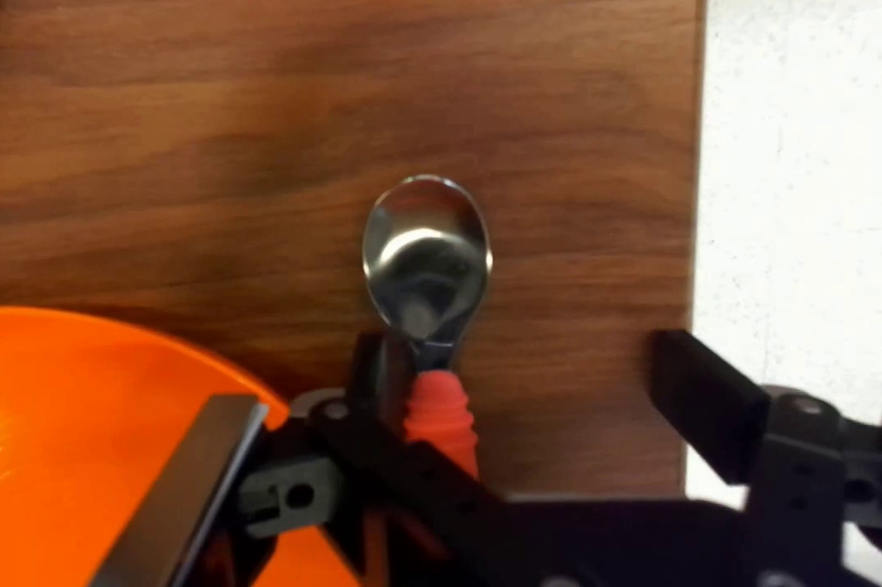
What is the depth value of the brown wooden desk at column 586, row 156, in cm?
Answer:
The depth is 14.9 cm.
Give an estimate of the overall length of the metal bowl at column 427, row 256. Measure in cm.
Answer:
It measures roughly 5.0 cm.
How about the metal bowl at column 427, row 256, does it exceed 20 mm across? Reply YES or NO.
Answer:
YES.
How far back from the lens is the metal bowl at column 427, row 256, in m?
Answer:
It's roughly 0.150 m from the lens.
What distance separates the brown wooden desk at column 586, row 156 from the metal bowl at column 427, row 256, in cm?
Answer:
Roughly 4.6 cm in a straight line.
